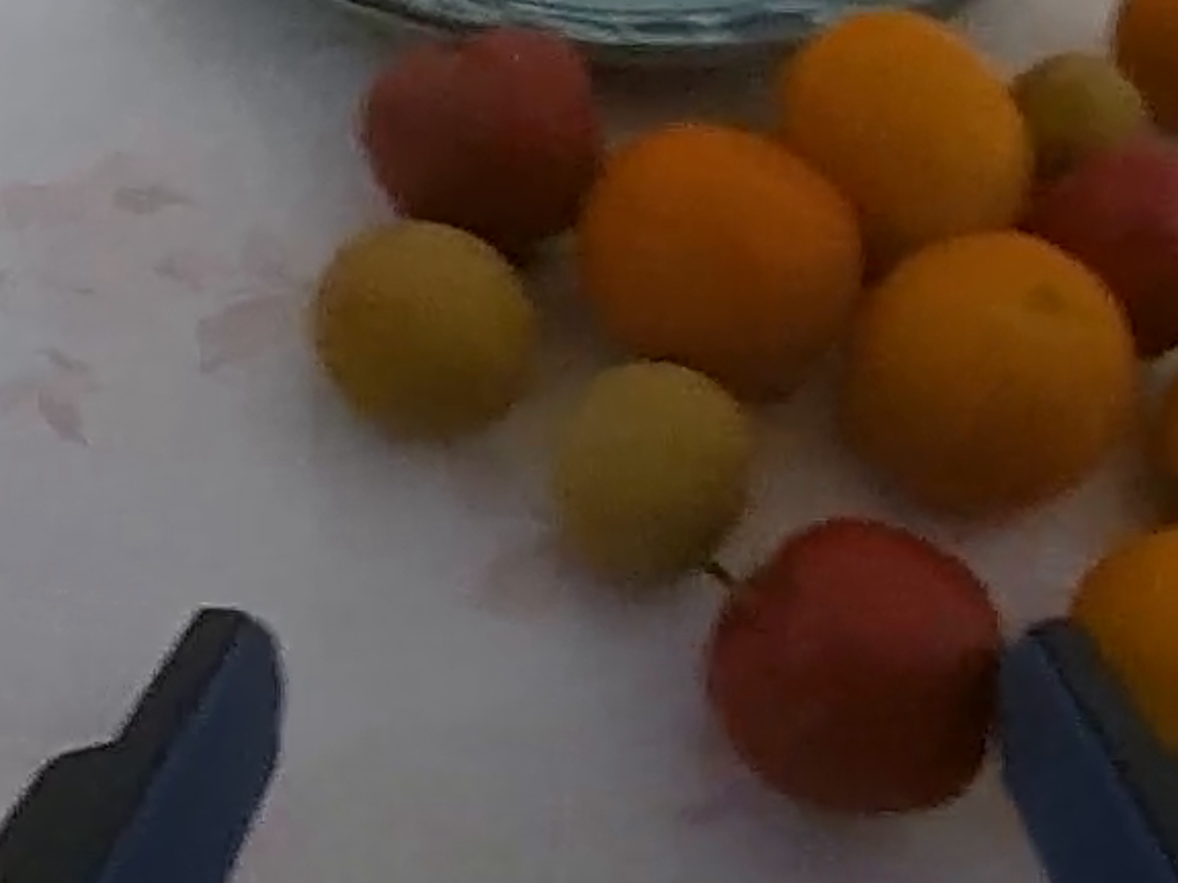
Q1. If I'm looking through this camera, how far away is the orange seen at column 994, row 361? Measure in inches. No need to be exact. Write numbers in words.
A1. five inches

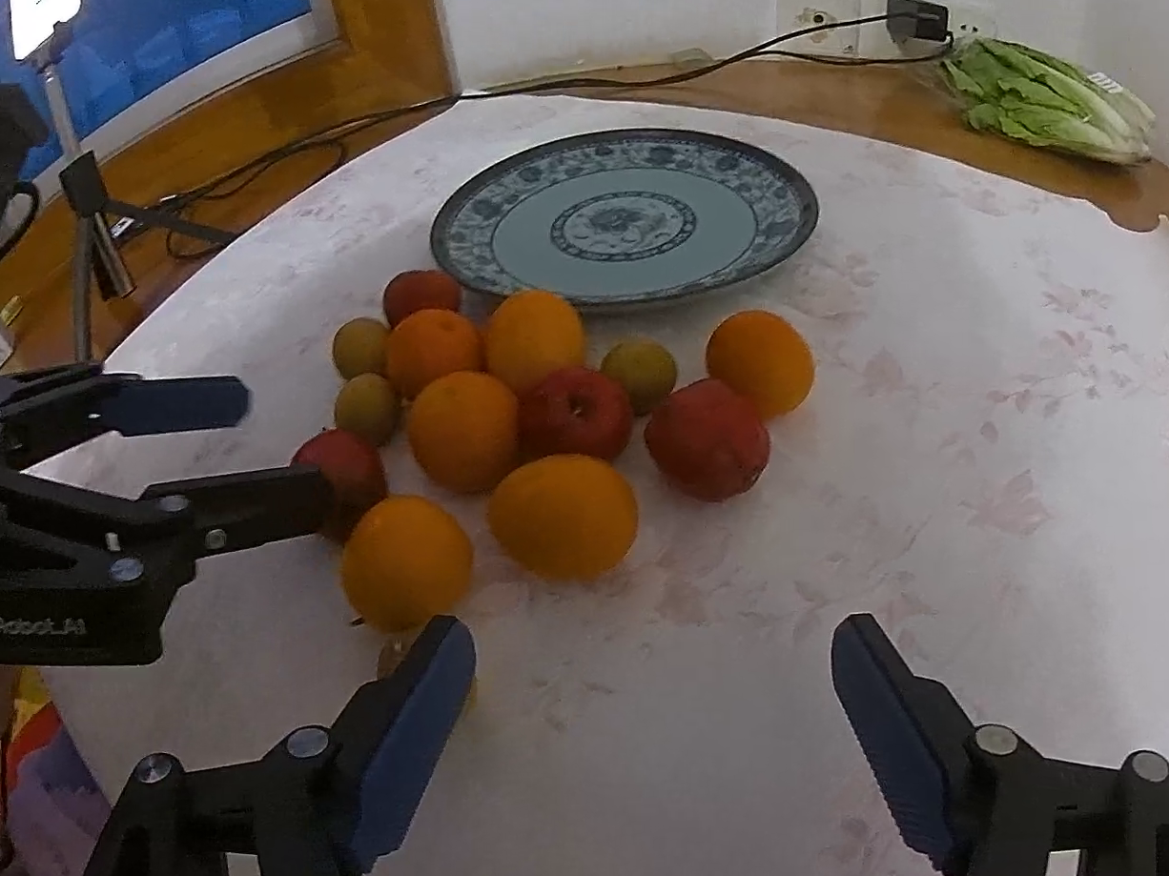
Q2. If I'm looking through this camera, how far away is the blue patterned plate seen at column 625, row 216? Measure in inches. No need to be exact. Write numbers in words.
A2. ten inches

